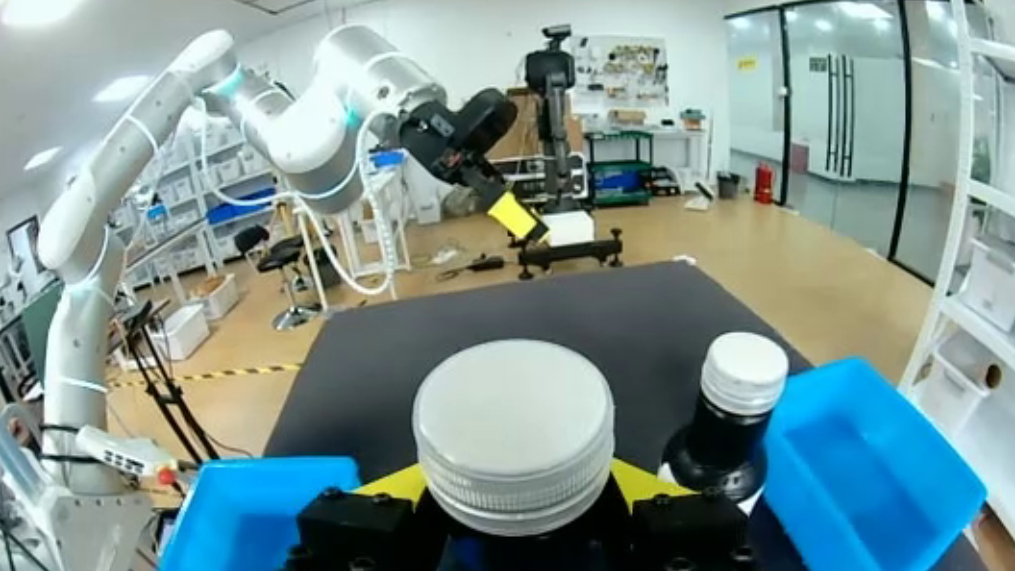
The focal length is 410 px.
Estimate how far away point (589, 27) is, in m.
3.486
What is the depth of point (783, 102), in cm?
329.7
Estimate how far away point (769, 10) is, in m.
2.885
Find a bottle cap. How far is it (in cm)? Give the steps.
Position in the image: (514, 416)
Endpoints: (416, 438), (612, 438)
Span in pixels = 612 − 416 = 196 px
Real span ≈ 4.0 cm
Distance = focal length × real span ÷ span in pixels = 410 × 4.0 ÷ 196 = 8.4 cm
